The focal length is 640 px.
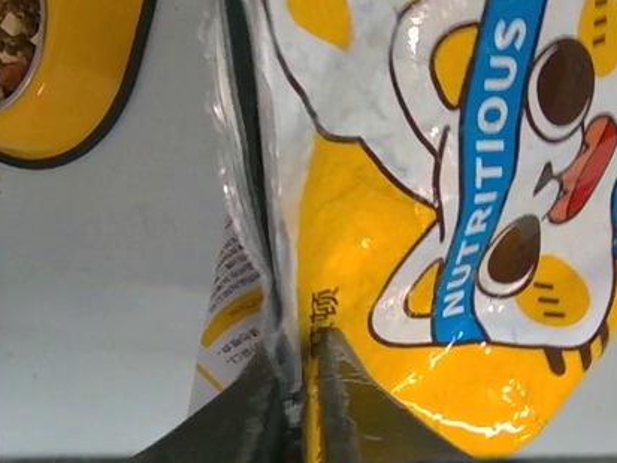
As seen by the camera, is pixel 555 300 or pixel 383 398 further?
pixel 555 300

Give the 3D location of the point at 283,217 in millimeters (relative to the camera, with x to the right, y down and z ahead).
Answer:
(-5, -3, 123)

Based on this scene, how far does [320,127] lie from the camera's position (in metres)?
0.131

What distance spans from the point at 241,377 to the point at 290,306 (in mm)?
24

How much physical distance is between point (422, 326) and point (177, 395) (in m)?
0.343

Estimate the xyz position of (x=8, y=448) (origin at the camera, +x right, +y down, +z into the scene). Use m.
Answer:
(-0.264, 0.191, 0.553)

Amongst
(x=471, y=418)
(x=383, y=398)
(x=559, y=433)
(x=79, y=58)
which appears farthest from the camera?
(x=79, y=58)

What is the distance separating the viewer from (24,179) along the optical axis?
495mm

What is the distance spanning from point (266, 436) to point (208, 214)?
14.14 inches

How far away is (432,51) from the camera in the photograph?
0.150 meters

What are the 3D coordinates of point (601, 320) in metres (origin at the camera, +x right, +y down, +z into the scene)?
(0.091, 0.028, 0.198)

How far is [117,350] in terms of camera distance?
0.485 metres

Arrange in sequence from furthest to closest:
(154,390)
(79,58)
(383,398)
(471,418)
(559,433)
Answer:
(154,390) → (79,58) → (559,433) → (471,418) → (383,398)

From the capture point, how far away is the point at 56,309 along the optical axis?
504mm

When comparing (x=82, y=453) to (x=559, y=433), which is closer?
(x=559, y=433)

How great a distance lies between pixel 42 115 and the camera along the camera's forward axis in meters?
0.438

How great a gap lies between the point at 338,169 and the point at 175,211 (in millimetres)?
323

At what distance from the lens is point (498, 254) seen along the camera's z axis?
6.99 inches

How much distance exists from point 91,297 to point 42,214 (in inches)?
2.96

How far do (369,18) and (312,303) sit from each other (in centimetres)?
6.1

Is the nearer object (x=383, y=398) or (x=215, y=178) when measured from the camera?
(x=383, y=398)

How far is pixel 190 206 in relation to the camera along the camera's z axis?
440 mm

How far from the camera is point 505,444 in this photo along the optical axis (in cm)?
18.2
